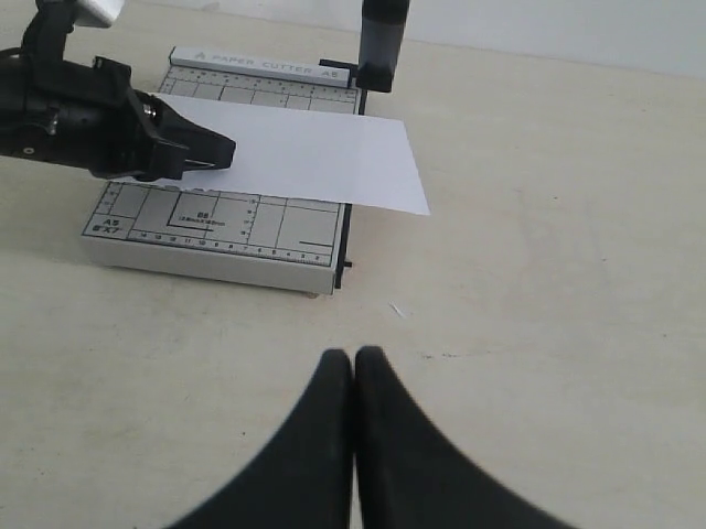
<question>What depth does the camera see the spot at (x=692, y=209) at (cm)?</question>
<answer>48.6 cm</answer>
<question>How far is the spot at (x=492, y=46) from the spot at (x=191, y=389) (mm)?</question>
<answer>491 mm</answer>
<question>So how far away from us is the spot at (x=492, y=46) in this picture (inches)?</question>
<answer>24.4 in</answer>
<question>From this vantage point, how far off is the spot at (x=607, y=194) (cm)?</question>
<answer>49.0 cm</answer>
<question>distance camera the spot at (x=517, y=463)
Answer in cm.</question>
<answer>33.8 cm</answer>
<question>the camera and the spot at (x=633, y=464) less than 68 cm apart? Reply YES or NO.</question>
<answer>YES</answer>
